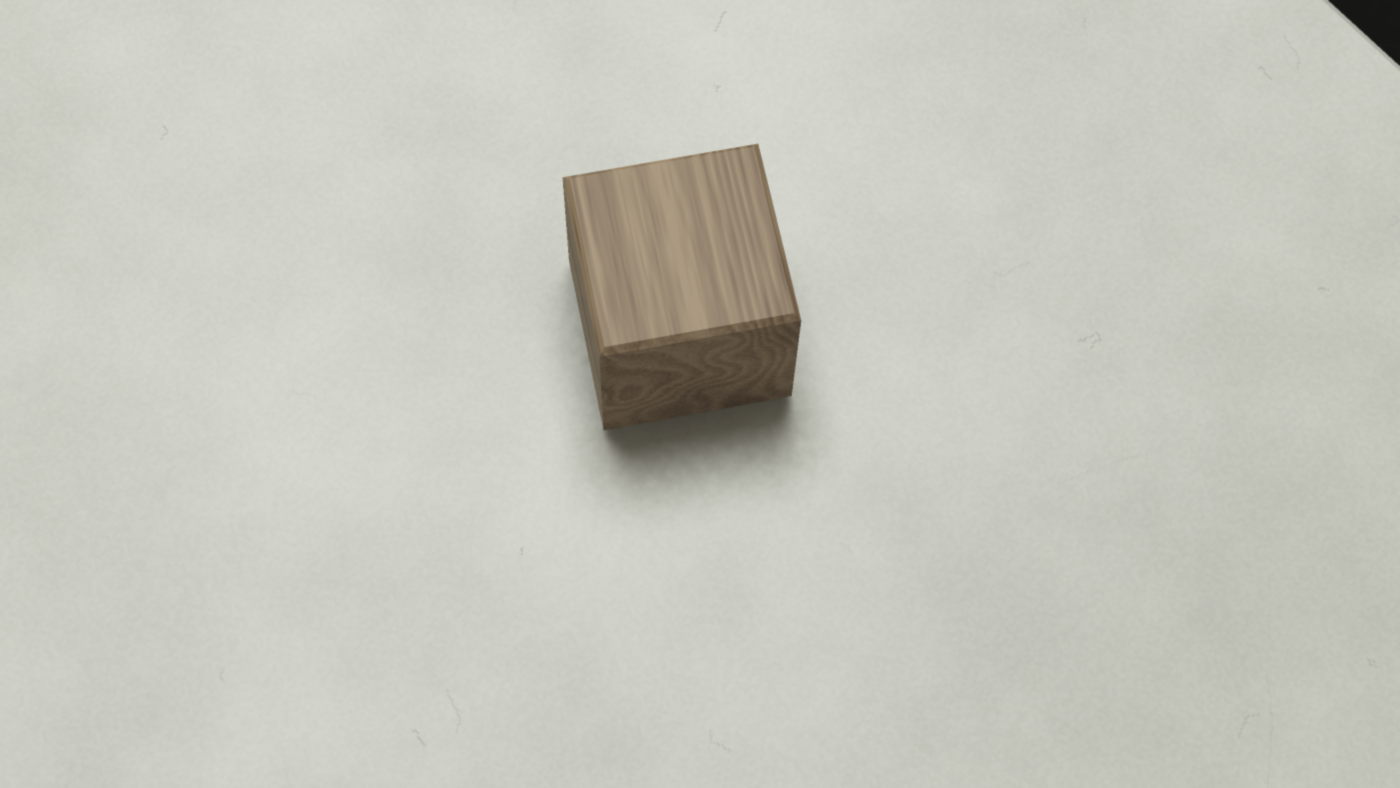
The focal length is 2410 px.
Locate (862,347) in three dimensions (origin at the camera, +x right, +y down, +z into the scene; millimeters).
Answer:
(25, -7, 376)

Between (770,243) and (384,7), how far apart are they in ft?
0.29

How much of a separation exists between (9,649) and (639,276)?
0.354ft

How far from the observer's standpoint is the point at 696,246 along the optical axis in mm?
349

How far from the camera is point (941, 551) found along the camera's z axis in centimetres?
36.3

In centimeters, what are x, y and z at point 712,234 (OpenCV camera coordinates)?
(0.2, -2.3, 35.0)

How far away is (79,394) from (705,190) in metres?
0.10

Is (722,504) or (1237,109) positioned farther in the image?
(1237,109)

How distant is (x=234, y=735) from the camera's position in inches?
13.78

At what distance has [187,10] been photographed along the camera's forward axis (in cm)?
39.8

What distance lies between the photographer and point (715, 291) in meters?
0.35

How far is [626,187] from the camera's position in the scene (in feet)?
1.16

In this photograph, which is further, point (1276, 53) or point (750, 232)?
point (1276, 53)

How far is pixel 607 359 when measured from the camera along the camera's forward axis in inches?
13.57

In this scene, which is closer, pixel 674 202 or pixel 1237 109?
pixel 674 202

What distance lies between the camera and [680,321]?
34.5 centimetres

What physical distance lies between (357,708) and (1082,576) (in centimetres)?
10.9

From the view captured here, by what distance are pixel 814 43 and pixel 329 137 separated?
0.265 feet

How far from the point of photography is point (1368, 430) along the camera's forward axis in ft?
1.22

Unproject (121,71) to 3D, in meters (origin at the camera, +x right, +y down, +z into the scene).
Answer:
(-0.094, -0.053, 0.393)
